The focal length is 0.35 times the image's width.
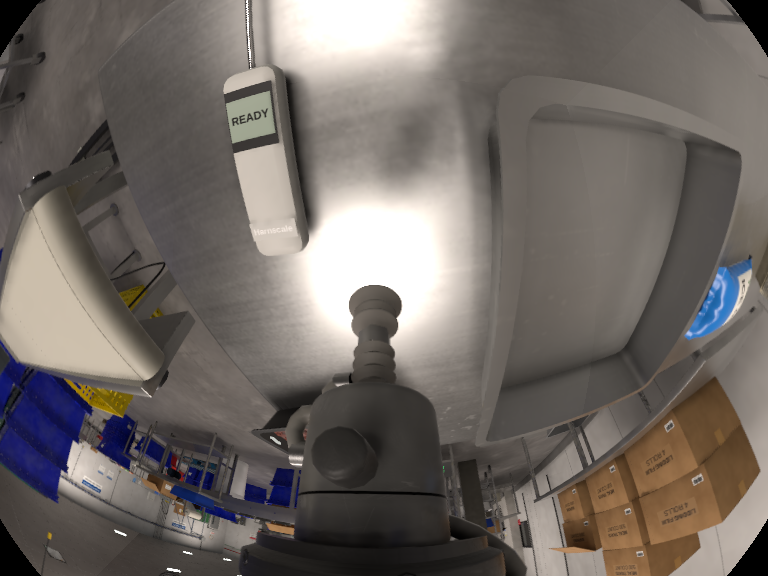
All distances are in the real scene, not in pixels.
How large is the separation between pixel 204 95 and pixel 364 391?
0.19 metres

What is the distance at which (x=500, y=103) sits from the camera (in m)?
0.07

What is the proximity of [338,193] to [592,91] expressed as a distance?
0.491 feet

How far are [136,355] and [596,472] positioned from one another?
2.10 m

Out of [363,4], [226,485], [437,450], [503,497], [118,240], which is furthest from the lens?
[503,497]

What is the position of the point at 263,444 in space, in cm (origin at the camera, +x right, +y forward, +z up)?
(-145.6, 266.1, -189.1)

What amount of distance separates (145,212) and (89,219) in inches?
75.52

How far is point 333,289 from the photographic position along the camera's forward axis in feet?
0.67

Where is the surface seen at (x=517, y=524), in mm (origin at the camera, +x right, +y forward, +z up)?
(3544, 4574, -6278)

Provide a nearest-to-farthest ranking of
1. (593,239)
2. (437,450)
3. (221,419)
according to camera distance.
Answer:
1. (437,450)
2. (593,239)
3. (221,419)

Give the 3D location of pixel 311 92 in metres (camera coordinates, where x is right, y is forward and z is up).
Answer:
(-0.041, 0.122, 0.111)

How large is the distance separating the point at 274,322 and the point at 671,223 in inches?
16.11

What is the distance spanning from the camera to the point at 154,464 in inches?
255.82

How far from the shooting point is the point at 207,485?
12.071 ft

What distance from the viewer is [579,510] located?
3.511ft

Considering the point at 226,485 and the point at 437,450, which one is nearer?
the point at 437,450

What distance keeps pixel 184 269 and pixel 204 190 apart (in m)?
0.08

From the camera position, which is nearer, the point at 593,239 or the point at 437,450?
the point at 437,450

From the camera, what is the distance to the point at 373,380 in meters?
0.08

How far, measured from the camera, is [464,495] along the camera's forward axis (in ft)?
8.60

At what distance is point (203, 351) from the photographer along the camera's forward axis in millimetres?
1615

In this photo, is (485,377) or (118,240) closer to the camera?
(485,377)

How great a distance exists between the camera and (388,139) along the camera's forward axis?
141 millimetres
